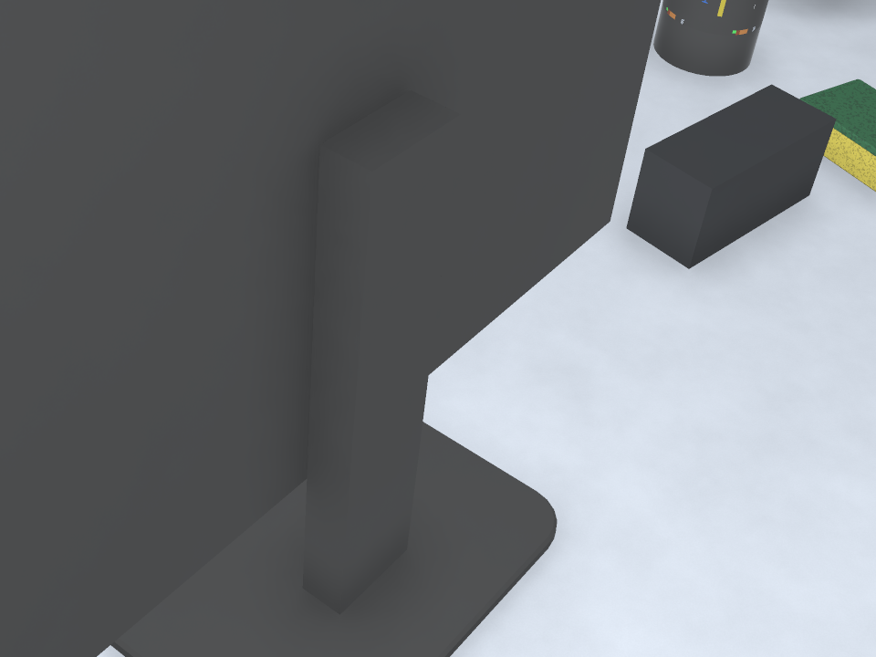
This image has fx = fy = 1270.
Comparing the point at (x=520, y=542) and the block at pixel (x=728, y=174), the more distant object is the block at pixel (x=728, y=174).
From the lens, the point at (x=277, y=229) is about 47.9 cm away.
In camera coordinates, the point at (x=674, y=52) has a depth of 110.7 cm.
Of the point at (x=368, y=557) and the point at (x=433, y=374), the one in front from the camera's view is the point at (x=368, y=557).
